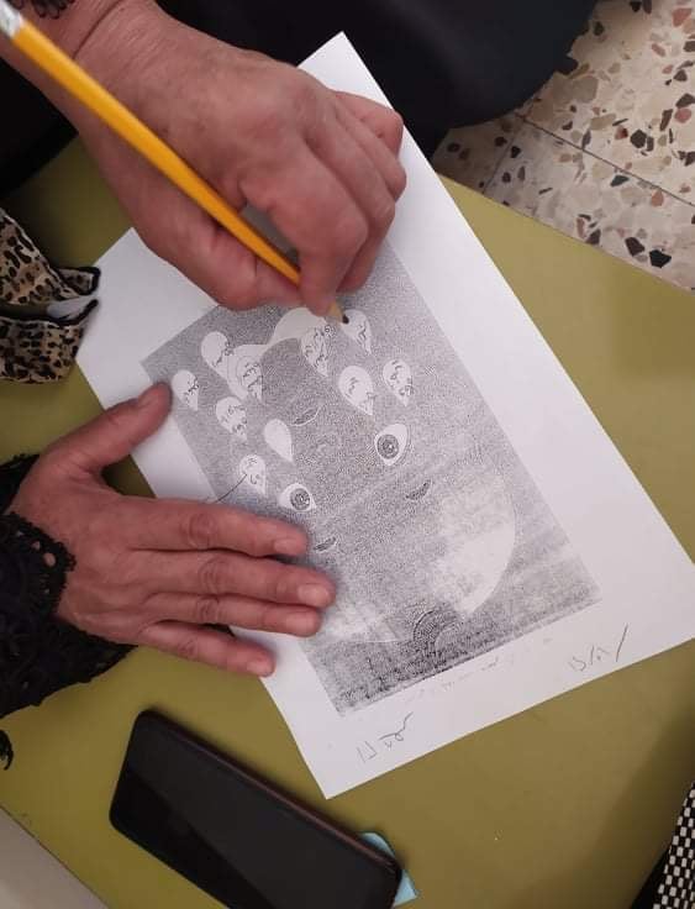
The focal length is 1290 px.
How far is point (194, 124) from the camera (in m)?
0.50
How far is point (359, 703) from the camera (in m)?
0.59
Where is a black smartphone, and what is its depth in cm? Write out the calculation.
Location: (238, 830)
Opposite edges: (122, 768), (389, 907)
Size in pixels = √((389 − 122)² + (907 − 768)²) = 301 px
Real size ≈ 14.3 cm
Distance = focal length × real size ÷ size in pixels = 1290 × 14.3 ÷ 301 = 61.3 cm
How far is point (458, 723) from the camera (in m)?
0.57
